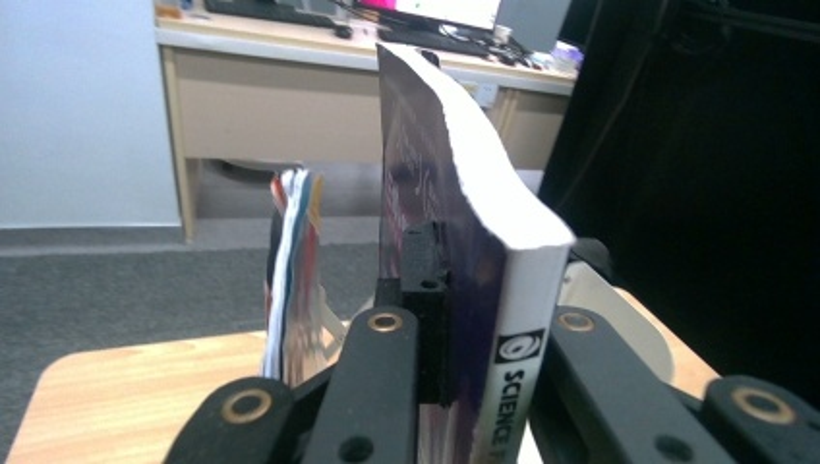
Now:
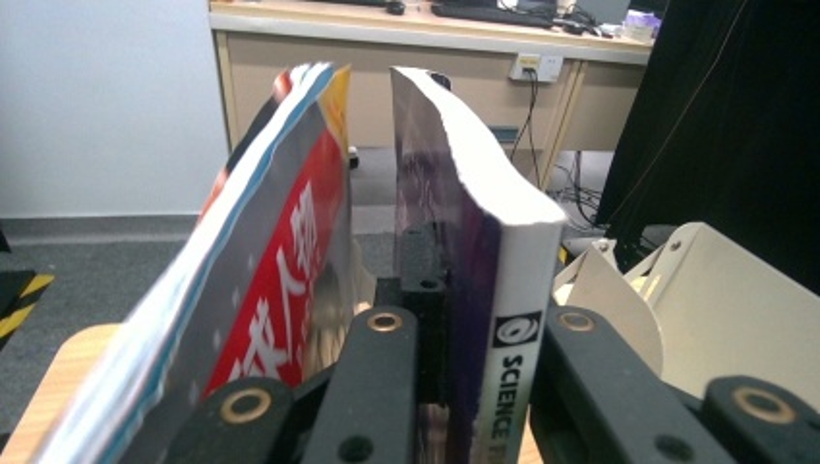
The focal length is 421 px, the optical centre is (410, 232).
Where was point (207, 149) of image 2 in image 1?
[148, 162]
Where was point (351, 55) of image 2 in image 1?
[301, 75]
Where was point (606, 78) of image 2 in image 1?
[535, 105]
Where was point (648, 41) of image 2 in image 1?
[572, 74]
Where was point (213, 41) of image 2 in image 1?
[159, 55]
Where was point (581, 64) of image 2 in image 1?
[513, 92]
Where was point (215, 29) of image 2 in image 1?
[162, 45]
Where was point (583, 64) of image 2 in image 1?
[515, 92]
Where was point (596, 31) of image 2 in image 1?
[527, 62]
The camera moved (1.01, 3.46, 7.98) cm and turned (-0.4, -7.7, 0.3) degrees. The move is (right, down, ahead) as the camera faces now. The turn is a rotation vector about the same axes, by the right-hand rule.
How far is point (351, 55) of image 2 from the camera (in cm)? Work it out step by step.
Same point in image 1: (301, 75)
Lens distortion: small
Without the rotation = (301, 75) rotated by (0.4, 7.7, -0.3) degrees = (359, 76)
Shift in y = 76 - 55 = 21 px
Pixels from centre = 76 - 232 = -156 px
Depth = (focal length * move down - pixels from centre * move ahead) / shift = (421 * 3.46 - (-156) * 7.98) / 21 = (1456.66 - (-1244.88)) / 21 = 2701.54 / 21 = 128.6 cm
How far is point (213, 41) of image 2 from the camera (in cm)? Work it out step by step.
Same point in image 1: (159, 55)
Lens distortion: small
Without the rotation = (159, 55) rotated by (0.4, 7.7, -0.3) degrees = (229, 65)
Shift in y = 65 - 41 = 24 px
Pixels from centre = 65 - 232 = -167 px
Depth = (focal length * move down - pixels from centre * move ahead) / shift = (421 * 3.46 - (-167) * 7.98) / 24 = (1456.66 - (-1332.66)) / 24 = 2789.32 / 24 = 116.2 cm
